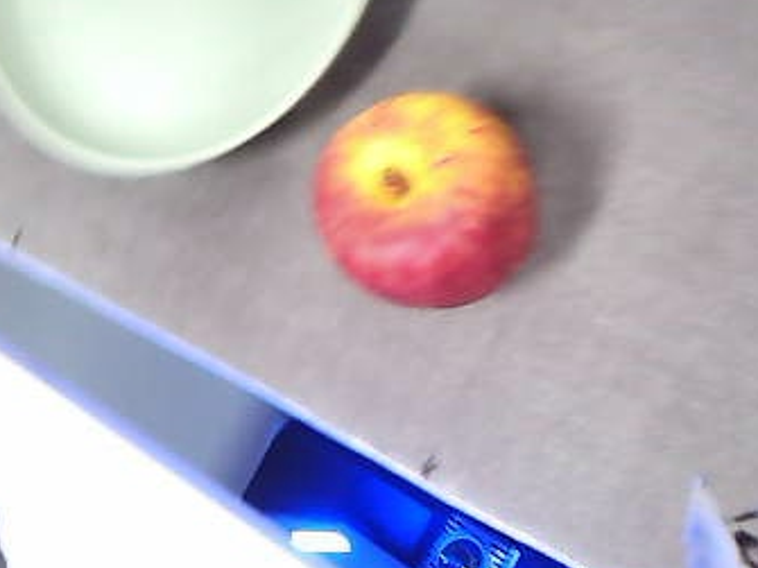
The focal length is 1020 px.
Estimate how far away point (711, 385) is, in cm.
34.3
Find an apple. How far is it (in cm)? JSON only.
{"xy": [424, 179], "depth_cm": 31.9}
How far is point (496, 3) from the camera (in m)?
0.387
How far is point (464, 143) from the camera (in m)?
0.317
